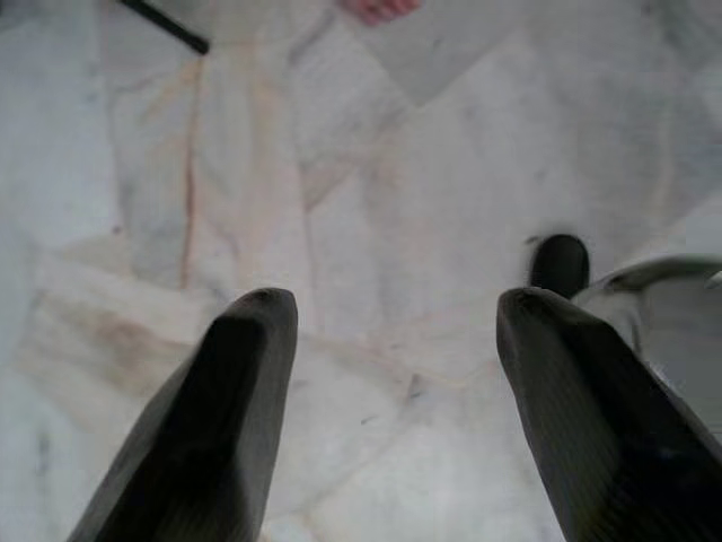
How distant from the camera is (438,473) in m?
0.646

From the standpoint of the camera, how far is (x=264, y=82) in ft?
2.287

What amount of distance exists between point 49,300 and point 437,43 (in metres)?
0.804

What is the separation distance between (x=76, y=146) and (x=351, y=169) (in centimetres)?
53.9

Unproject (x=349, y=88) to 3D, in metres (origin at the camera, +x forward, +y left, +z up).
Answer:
(0.663, 0.020, 0.258)

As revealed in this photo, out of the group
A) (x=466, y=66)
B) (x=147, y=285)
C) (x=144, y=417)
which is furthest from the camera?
(x=147, y=285)

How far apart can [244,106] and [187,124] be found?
4.29 inches

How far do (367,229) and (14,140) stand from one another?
722mm

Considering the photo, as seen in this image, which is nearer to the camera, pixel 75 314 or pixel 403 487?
pixel 403 487

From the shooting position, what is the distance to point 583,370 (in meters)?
0.066

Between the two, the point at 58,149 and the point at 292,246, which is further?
the point at 58,149

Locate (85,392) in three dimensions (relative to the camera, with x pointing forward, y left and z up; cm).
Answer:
(81.5, 50.0, -22.7)

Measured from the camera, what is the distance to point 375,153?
2.148ft

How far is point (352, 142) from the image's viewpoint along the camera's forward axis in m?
0.663

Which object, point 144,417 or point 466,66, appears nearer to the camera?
point 144,417

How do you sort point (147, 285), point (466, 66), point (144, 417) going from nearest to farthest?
point (144, 417) → point (466, 66) → point (147, 285)

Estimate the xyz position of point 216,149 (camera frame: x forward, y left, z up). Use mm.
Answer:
(721, 233, 185)

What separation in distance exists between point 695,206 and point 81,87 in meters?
1.002

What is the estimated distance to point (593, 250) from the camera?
1.953 ft

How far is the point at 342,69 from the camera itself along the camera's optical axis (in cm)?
66.5

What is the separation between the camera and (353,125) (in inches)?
26.06

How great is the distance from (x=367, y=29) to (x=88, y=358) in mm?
727

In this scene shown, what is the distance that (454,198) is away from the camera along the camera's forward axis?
63.1 cm
